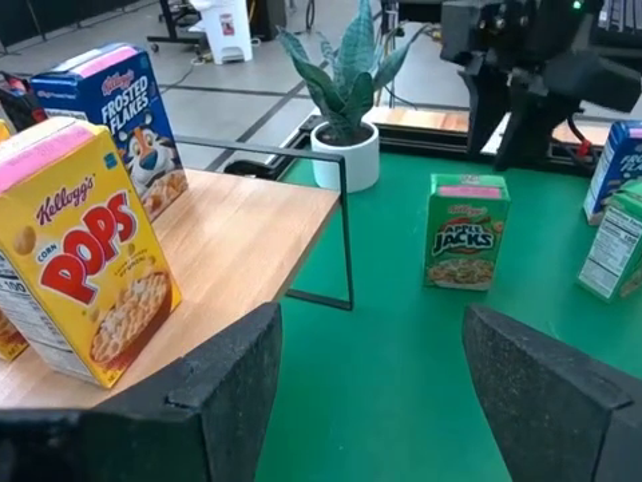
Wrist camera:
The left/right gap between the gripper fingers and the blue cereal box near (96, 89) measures 16.9 cm to the left.
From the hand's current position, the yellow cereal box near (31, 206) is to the left.
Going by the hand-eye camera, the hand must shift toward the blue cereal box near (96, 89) up.
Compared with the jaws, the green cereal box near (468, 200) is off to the right.
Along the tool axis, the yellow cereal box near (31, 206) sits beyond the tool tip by 8.1 cm.
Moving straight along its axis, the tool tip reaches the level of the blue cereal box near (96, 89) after 20.7 cm.
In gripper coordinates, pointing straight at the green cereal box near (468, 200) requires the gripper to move down.
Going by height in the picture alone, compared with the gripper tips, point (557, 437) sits lower.
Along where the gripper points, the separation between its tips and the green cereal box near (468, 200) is 29.8 cm.
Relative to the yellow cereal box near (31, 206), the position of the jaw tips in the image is lower.
